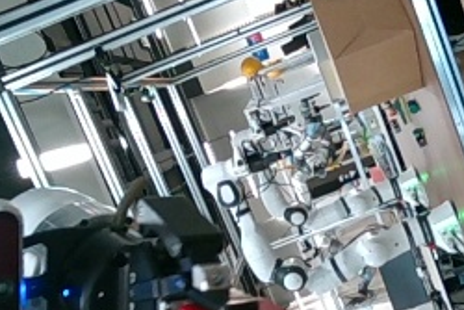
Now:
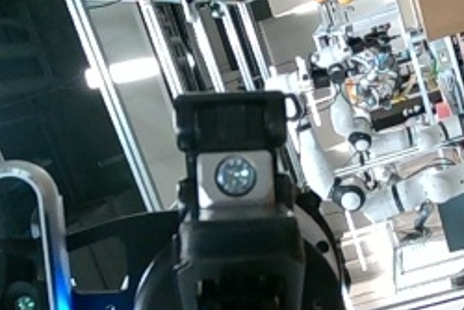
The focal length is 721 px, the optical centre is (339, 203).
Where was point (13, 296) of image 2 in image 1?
moved
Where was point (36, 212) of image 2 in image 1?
moved
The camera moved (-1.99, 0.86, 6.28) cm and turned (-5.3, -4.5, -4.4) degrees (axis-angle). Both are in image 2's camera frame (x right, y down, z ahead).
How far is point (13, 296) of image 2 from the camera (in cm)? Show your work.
Same point in image 1: it moved, so can't triangulate
Estimated depth ≈ 21.0 cm
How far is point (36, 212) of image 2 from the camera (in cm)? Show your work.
Same point in image 1: it moved, so can't triangulate
Estimated depth ≈ 21.2 cm
